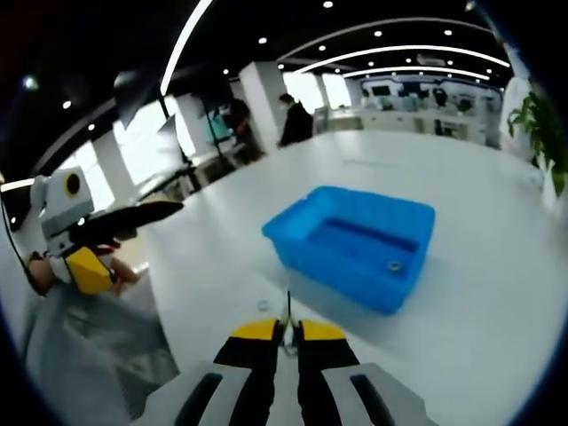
From this vantage point, how far off is the single washer near 390,265? Reply in plain English.

The depth of the single washer near 390,265 is 18.0 centimeters.

How much further from the camera does point 264,72 appear to be than point 338,198? Reply in plain English.

Compared with point 338,198, point 264,72 is farther from the lens by 255.9 centimeters.

State how much farther from the camera point 315,99 is than point 241,247. Reply in plain English.

Measured from the camera, point 315,99 sits behind point 241,247 by 384.6 centimeters.

How far is point 377,169 from where the picture was taken? Reply in plain English.

The picture puts point 377,169 at a depth of 41.1 centimeters.

What depth does the camera see point 256,163 at? Reply in plain English.

From the look of it, point 256,163 is 78.3 centimeters from the camera.

What's the spatial distance between the single washer near 390,265 and point 315,99? Reply in plain English.

As the crow flies, the single washer near 390,265 to point 315,99 is 531.5 centimeters.

Point 312,169 is how far from the camera? Reply in plain English.

Looking through the camera, point 312,169 is about 52.3 centimeters away.

